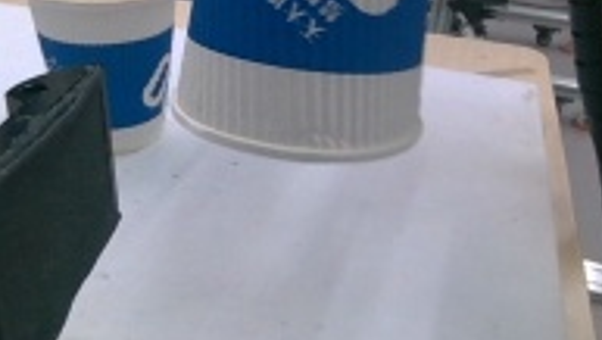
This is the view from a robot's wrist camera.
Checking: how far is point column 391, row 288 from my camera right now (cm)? 30.0
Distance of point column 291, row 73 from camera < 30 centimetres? Yep
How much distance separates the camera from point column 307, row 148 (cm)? 17.6
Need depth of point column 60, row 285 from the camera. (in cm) 8.4
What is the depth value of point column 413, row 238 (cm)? 33.1
